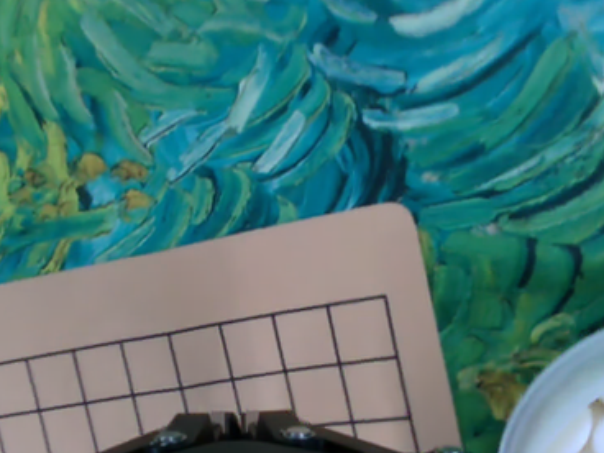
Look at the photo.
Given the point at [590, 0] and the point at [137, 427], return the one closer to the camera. the point at [590, 0]
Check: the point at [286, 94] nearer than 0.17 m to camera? no
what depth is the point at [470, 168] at 0.276 m
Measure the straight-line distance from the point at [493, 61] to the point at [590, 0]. 0.036 m
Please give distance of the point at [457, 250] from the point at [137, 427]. 0.152 m
